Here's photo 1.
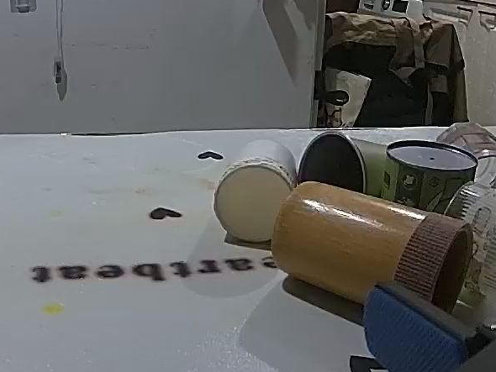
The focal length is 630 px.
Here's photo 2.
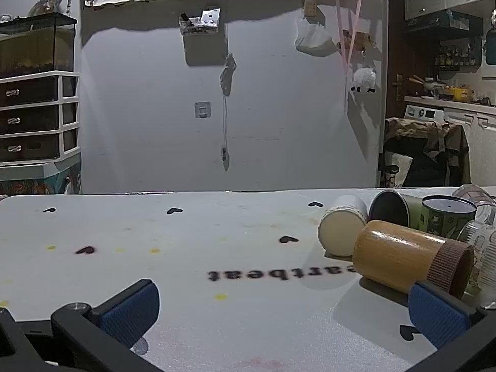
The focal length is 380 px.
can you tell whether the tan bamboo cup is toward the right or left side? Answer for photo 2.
right
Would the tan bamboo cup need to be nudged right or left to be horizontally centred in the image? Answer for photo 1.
left
